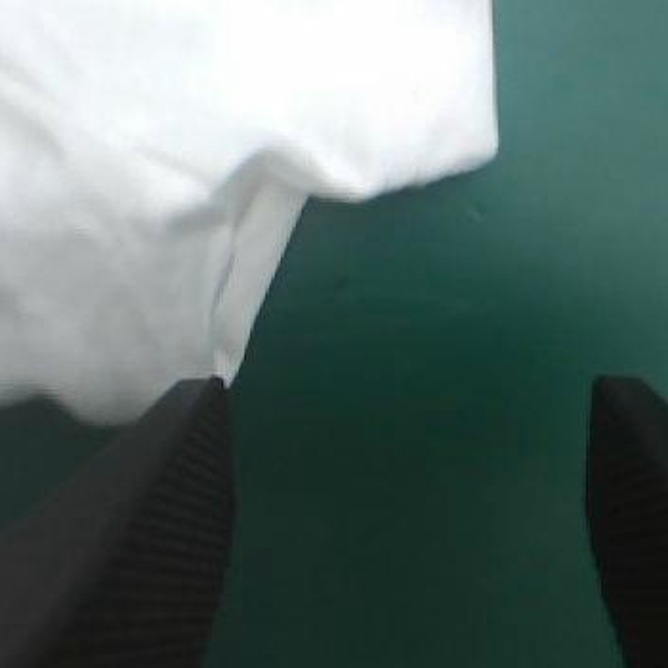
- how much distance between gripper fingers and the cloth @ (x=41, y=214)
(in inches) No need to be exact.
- approx. 2 inches
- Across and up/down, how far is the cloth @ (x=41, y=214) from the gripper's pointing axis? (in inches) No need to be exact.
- left: 2 inches, up: 1 inch
